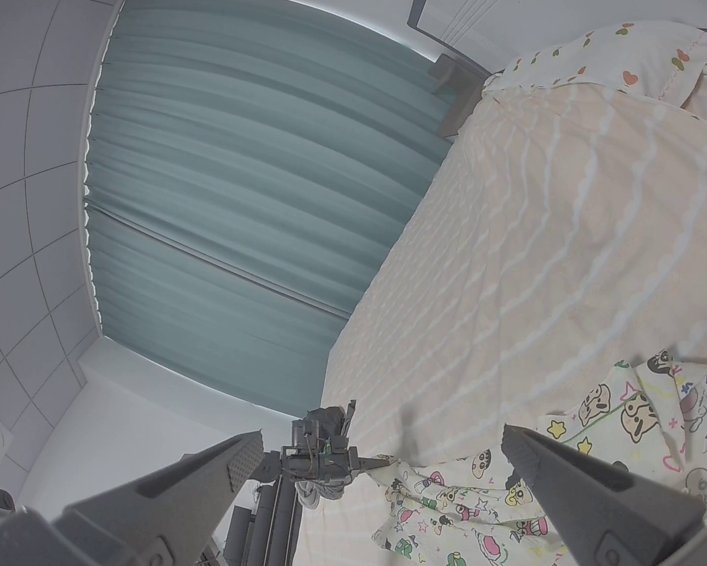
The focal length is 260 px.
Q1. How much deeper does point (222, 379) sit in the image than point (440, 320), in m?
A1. 1.77m, approximately.

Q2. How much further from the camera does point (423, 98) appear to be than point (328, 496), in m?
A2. 0.62m.

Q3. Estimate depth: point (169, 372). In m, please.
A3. Estimated at 2.38m.

